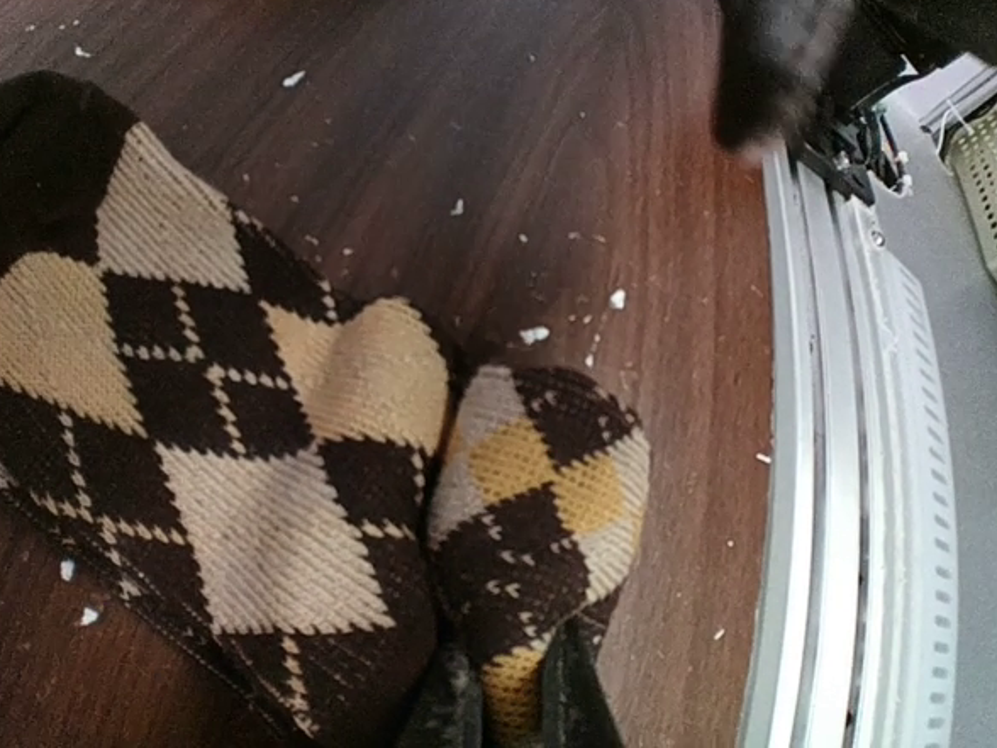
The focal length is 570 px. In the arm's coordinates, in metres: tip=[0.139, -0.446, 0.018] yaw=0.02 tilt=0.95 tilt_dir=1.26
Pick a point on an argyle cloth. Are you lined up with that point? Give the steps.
Argyle cloth: at (280, 463)
Going straight down, the gripper lands at: (510, 649)
Error right in the image: about -0.042 m
Error up in the image: about 0.030 m
Image right, in the arm's axes = (cos(yaw), sin(yaw)) = (cos(0.02), sin(0.02)) = (1.000, 0.020)
Image up, in the arm's axes = (-sin(yaw), cos(yaw)) = (-0.020, 1.000)
Move = error right * image right + error up * image up = -0.042 * (1.000, 0.020) + 0.030 * (-0.020, 1.000) = (-0.043, 0.029) m
Goal = tip + move = (0.139, -0.446) + (-0.043, 0.029) = (0.096, -0.417) m
Distance to move = sqrt((-0.043)^2 + 0.029^2) = 0.052 m
Lined up (within 0.02 m)? 0.052 >= 0.02, so no
